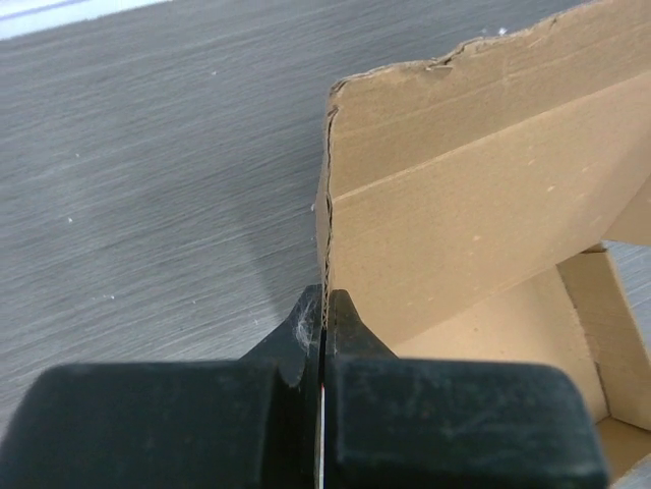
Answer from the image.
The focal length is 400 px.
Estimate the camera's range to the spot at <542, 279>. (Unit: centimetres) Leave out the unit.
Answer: 37.2
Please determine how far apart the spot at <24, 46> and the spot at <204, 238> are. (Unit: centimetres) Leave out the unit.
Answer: 21.3
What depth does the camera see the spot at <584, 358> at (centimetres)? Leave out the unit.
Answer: 37.8
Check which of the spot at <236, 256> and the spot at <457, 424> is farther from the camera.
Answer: spot at <236, 256>
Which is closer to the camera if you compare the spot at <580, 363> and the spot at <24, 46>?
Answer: spot at <24, 46>
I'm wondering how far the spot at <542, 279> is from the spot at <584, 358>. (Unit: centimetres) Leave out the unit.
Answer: 8.8
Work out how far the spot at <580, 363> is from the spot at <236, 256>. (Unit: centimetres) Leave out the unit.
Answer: 34.0
